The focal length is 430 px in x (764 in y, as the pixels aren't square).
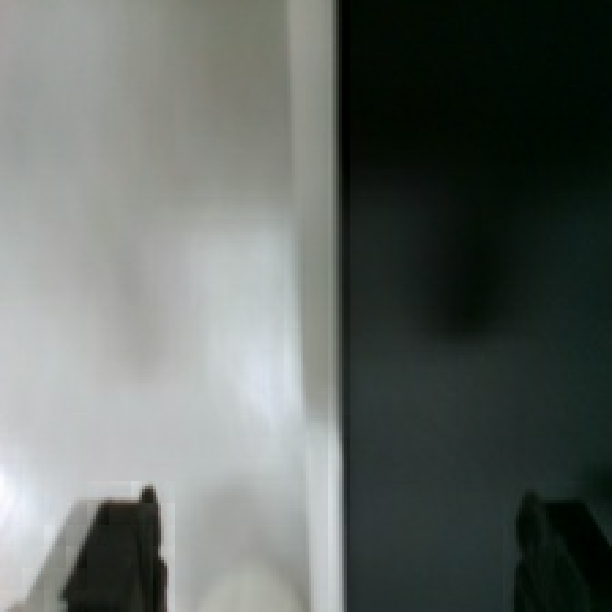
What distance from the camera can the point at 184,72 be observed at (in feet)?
0.291

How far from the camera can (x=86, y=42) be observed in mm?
87
